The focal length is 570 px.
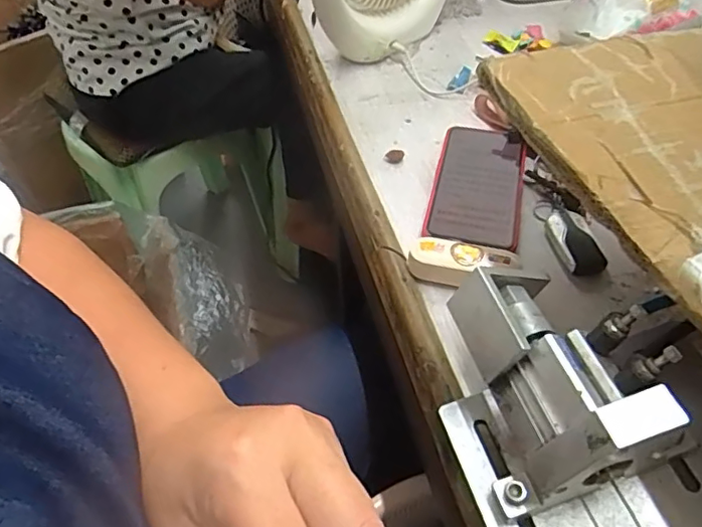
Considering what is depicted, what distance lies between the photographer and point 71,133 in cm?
104.4

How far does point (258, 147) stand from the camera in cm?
115.1

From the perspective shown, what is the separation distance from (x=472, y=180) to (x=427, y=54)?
233 mm

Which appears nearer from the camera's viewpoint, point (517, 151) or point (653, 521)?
point (653, 521)

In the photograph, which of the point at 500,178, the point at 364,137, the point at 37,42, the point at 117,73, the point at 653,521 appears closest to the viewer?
the point at 653,521

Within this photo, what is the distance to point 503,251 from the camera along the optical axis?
1.451 ft

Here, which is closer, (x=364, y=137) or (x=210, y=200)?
(x=364, y=137)

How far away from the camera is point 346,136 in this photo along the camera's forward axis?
1.813 ft

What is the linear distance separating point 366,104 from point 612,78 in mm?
273

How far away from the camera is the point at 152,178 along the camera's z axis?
1043 mm

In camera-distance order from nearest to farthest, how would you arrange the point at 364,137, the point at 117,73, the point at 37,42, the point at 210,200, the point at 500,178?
1. the point at 500,178
2. the point at 364,137
3. the point at 117,73
4. the point at 37,42
5. the point at 210,200

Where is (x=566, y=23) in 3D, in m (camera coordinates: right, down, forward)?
(0.239, -0.266, 0.629)

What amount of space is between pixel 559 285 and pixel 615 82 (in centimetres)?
15.3

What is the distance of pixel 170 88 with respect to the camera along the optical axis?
3.032 ft

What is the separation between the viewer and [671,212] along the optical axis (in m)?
0.303

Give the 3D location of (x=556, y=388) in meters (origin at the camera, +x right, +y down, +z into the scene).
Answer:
(0.107, 0.065, 0.295)

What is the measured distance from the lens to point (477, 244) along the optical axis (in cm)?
44.9

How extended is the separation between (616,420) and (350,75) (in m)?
0.487

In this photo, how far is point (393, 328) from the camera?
0.469 metres

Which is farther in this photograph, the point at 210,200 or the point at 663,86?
the point at 210,200

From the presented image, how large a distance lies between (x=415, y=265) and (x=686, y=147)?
0.194m

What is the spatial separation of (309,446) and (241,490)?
28mm

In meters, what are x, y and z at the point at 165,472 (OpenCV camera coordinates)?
(-0.068, 0.077, 0.208)
